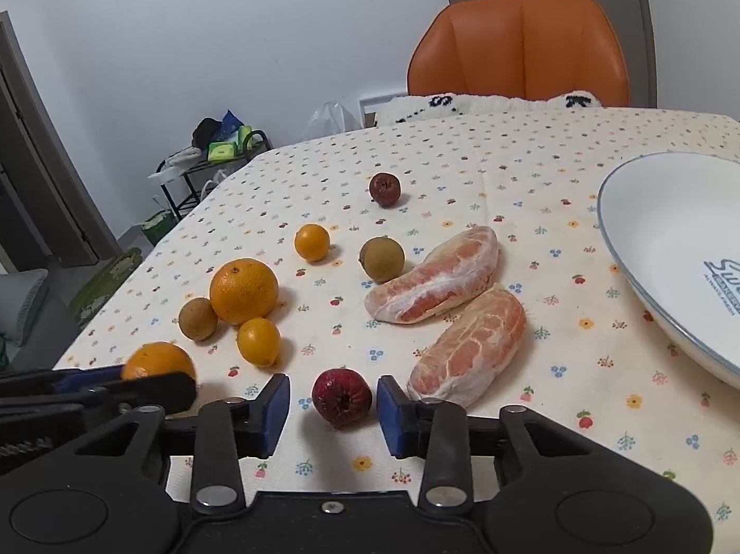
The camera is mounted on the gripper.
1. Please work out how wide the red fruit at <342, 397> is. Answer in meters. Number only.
0.023
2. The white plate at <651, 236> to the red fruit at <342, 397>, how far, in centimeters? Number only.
19.5
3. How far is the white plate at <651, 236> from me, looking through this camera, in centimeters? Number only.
16.9
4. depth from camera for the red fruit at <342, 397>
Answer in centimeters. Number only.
15.4
